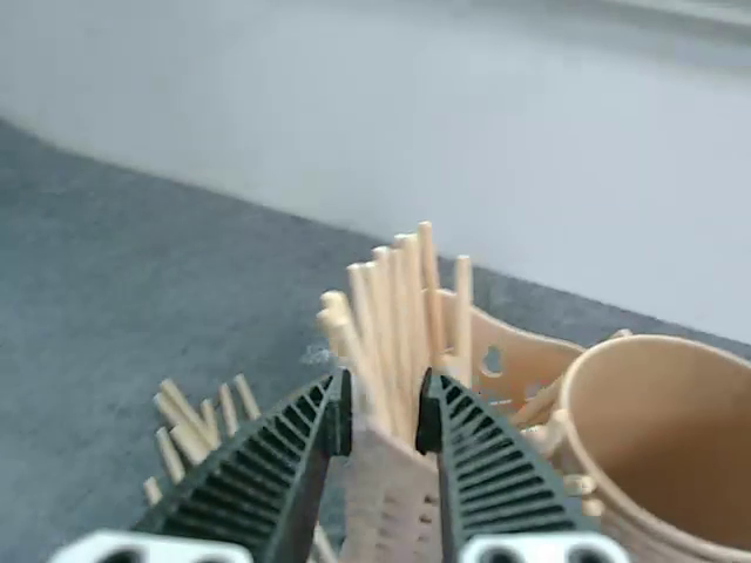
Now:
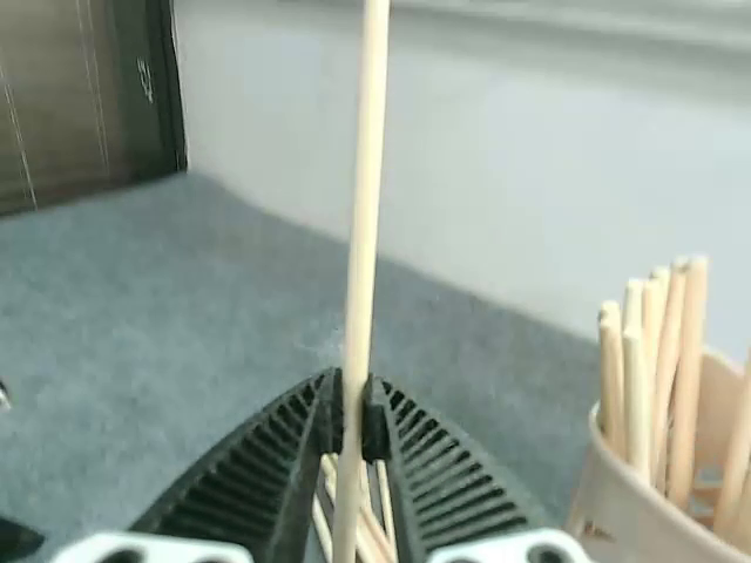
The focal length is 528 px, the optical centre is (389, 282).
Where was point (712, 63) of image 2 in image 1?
out of view
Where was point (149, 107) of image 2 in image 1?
out of view
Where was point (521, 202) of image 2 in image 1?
[333, 122]
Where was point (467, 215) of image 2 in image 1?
[285, 137]
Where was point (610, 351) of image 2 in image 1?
[331, 335]
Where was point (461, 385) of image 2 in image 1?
[296, 311]
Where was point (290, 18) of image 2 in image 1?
out of view
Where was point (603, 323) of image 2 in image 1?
[323, 314]
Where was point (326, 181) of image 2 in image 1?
[130, 108]
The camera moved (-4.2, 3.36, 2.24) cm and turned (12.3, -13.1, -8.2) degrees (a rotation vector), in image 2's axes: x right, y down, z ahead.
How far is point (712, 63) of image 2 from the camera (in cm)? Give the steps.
In image 1: out of view, so can't triangulate
Estimated depth ≈ 34.9 cm
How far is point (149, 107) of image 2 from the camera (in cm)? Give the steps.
In image 1: out of view, so can't triangulate
Estimated depth ≈ 70.7 cm
